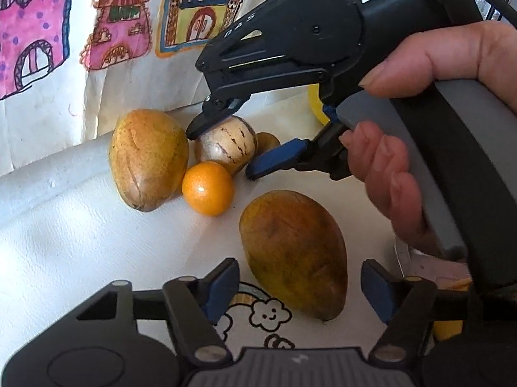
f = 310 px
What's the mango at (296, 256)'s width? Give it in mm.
49 mm

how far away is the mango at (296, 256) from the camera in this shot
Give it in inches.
5.4 in

